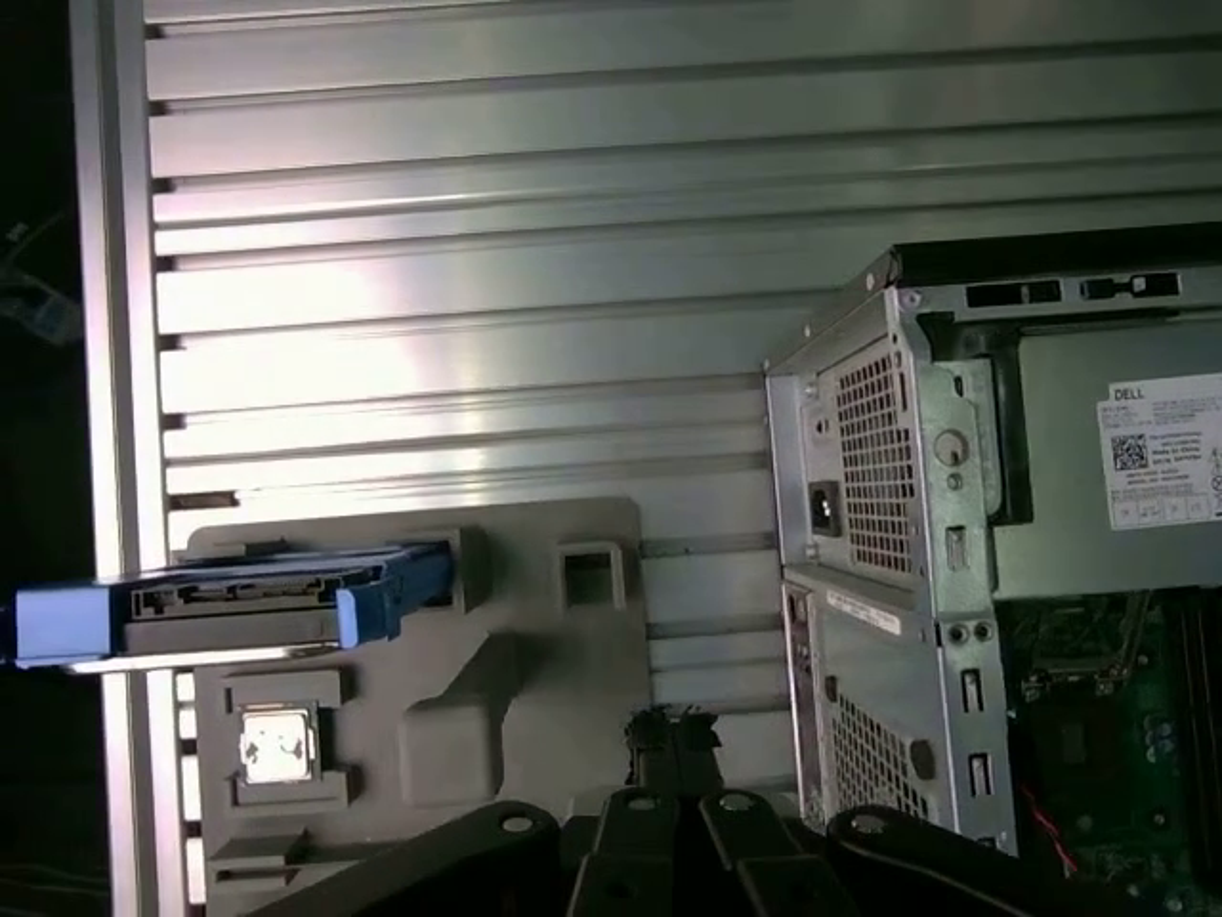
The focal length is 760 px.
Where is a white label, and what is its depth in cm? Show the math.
Location: (1159, 425)
Endpoints: (1158, 381), (1170, 524)
Span in the image = √((1170 - 1158)² + (524 - 381)²) = 144 px
True span ≈ 4.1 cm
Depth = focal length × true span / span in the image = 760 × 4.1 / 144 = 21.6 cm
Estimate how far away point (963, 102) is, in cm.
38.1
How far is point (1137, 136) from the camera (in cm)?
38.1
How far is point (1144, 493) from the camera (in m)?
0.215
